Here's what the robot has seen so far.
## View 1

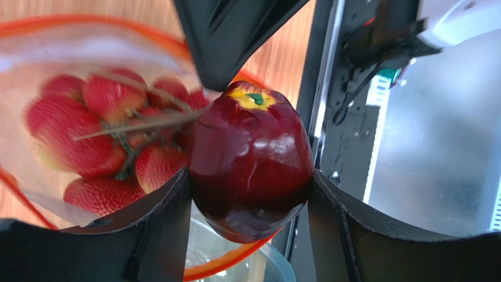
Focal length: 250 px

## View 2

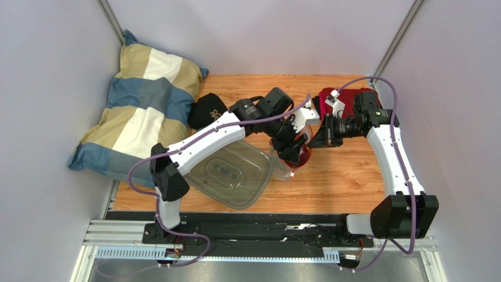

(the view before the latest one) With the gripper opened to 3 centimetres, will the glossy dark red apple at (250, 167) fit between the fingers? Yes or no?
no
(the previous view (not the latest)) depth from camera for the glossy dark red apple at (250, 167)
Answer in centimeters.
11.1 centimetres
